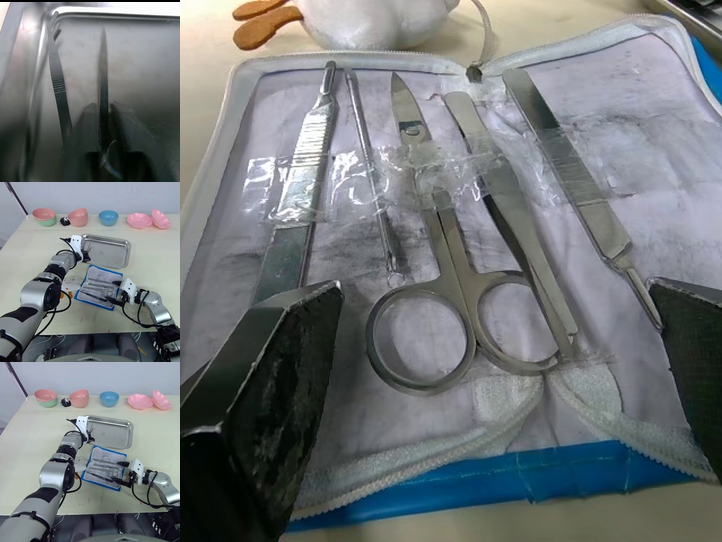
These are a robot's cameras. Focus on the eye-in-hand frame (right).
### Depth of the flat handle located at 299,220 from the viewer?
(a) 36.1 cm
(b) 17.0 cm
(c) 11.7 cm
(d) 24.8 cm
c

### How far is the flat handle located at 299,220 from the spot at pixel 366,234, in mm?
19 mm

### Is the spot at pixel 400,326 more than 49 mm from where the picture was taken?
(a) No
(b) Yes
b

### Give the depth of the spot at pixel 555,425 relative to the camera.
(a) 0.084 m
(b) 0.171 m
a

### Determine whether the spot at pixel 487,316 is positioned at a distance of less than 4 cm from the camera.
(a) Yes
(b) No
b

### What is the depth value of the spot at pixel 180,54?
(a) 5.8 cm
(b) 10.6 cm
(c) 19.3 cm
c

